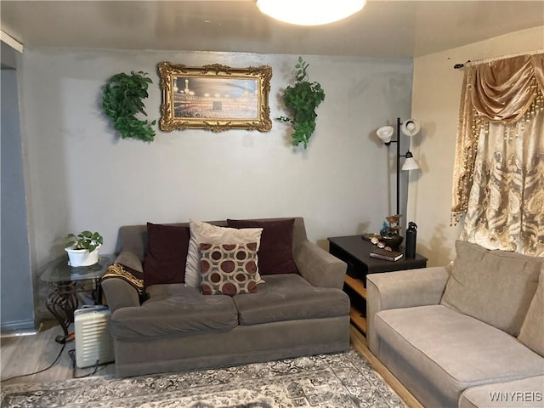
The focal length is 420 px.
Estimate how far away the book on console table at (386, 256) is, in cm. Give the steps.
Endpoints: (371, 252), (401, 258)
Real span ~ 24.2 cm
Span in the image = sqrt((401 - 371)**2 + (258 - 252)**2) = 31 px
Depth = focal length * real span / span in the image = 420 * 24.2 / 31 = 327.9 cm
